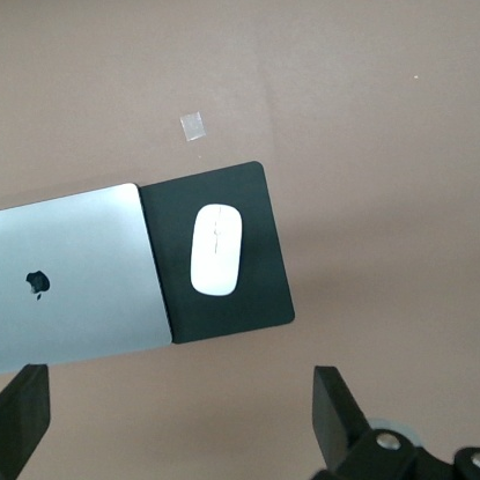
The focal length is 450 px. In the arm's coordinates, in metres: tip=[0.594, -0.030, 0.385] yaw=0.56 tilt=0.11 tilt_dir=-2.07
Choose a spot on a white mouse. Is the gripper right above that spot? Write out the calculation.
White mouse: at (219, 224)
Where the gripper would land: (233, 213)
Offset right in the picture ≈ -0.017 m
Offset up in the picture ≈ -0.014 m
Picture right, in the arm's axes = (cos(yaw), sin(yaw)) = (cos(0.56), sin(0.56)) = (0.847, 0.531)
Picture up, in the arm's axes = (-sin(yaw), cos(yaw)) = (-0.531, 0.847)
Move = offset right × picture right + offset up × picture up = -0.017 × (0.847, 0.531) + (-0.014) × (-0.531, 0.847) = (-0.007, -0.021) m
Goal = tip + move = (0.594, -0.030) + (-0.007, -0.021) = (0.587, -0.051) m
Length of the move = √((-0.007)² + (-0.021)²) = 0.022 m
Lined up (within 0.02 m)? 0.022 ≥ 0.02, so no
